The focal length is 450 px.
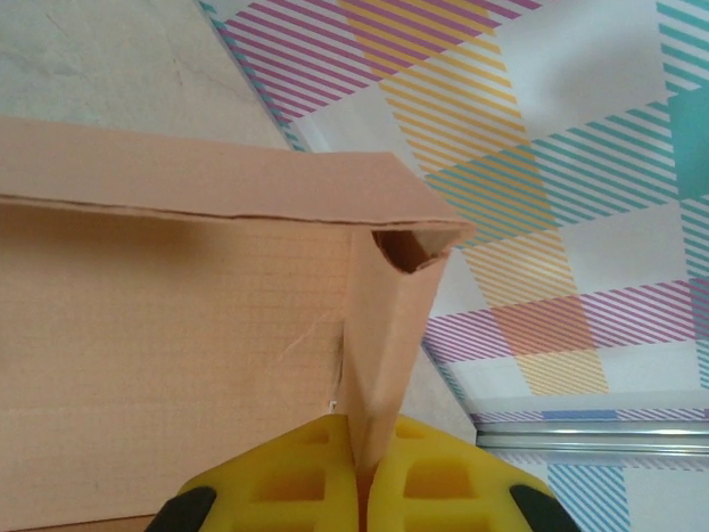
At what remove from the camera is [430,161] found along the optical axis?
0.369m

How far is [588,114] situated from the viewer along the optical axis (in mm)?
313

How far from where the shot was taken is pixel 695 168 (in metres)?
0.320

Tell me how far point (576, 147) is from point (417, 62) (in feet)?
0.439

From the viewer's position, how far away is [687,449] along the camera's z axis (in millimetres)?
511

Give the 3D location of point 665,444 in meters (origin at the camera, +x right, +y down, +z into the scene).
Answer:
(0.365, 0.210, 0.521)

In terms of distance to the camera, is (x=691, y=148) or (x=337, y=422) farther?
(x=691, y=148)

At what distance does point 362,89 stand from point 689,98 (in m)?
0.219

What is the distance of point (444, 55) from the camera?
1.017ft

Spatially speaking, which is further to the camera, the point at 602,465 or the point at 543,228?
the point at 602,465

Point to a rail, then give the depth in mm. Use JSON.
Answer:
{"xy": [596, 432], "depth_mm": 563}

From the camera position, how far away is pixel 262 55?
1.121ft

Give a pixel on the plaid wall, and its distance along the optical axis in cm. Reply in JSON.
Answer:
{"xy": [585, 165], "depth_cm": 33.9}

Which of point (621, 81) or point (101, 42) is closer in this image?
point (101, 42)

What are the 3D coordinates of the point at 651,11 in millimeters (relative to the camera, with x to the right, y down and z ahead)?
(176, -150, 265)

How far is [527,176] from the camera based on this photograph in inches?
14.06

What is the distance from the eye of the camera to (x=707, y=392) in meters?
0.481

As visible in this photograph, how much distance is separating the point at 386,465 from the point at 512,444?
2.037 feet

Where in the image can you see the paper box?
[165, 337]

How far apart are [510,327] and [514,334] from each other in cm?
1.3
